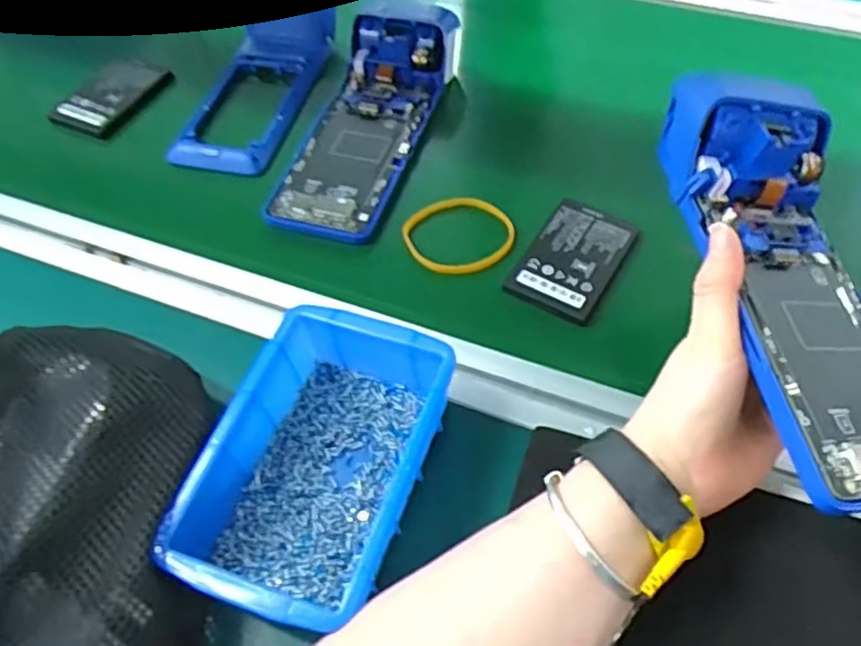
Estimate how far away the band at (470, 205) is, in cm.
46.9
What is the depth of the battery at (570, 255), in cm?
45.1
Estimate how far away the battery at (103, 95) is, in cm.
58.0
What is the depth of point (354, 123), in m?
0.488
